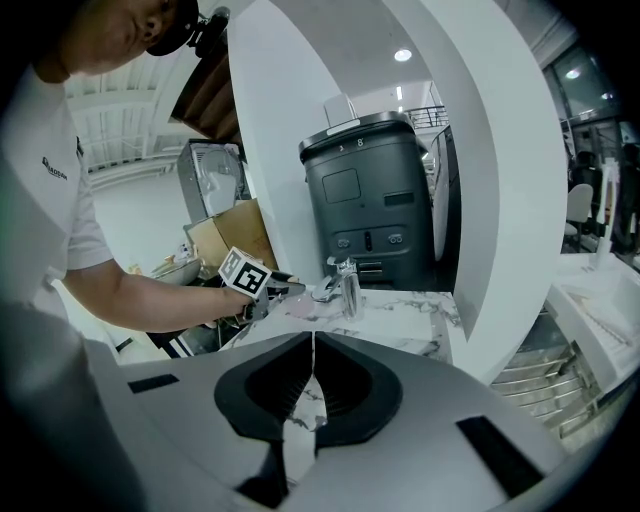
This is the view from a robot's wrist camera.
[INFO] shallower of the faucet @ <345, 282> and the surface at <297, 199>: the faucet @ <345, 282>
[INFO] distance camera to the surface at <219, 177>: 1.24 m
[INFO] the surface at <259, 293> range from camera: 0.29 m
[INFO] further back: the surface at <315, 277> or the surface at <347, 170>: the surface at <315, 277>
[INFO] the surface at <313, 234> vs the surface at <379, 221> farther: the surface at <313, 234>
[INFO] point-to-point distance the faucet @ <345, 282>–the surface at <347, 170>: 0.49 m
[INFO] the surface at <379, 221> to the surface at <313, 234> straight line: 0.53 m
